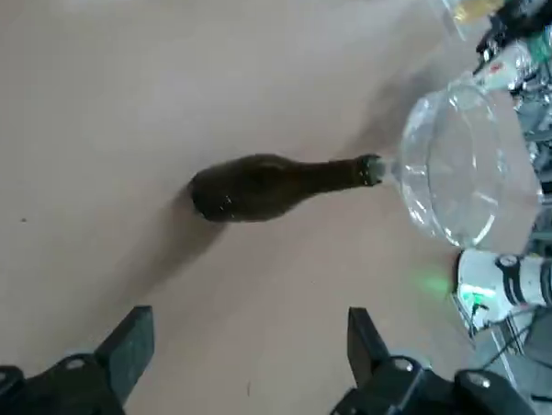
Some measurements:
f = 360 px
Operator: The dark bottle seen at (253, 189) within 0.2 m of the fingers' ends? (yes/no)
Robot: No
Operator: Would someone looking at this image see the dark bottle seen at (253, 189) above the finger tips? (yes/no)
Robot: Yes
